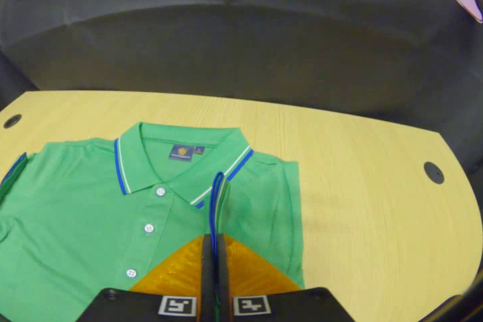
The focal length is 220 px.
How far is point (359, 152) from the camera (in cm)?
27.2
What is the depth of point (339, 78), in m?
0.303
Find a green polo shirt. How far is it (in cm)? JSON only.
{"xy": [96, 207], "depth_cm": 19.9}
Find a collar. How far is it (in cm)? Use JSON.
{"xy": [225, 160], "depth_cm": 25.6}
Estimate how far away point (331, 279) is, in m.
0.139
